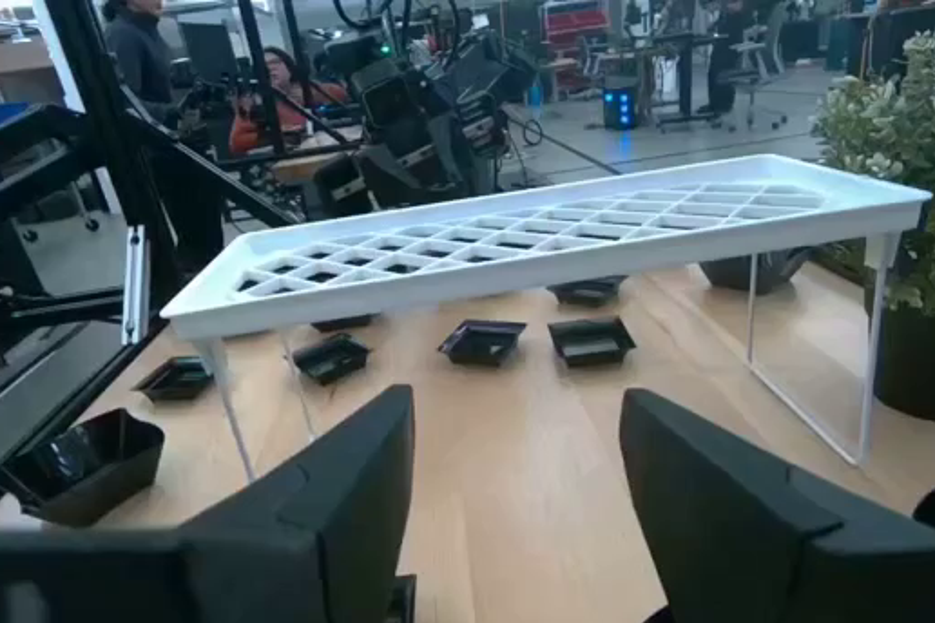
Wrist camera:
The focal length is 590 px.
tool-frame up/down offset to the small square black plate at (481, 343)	12.8 centimeters down.
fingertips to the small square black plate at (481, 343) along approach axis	35.1 centimeters.
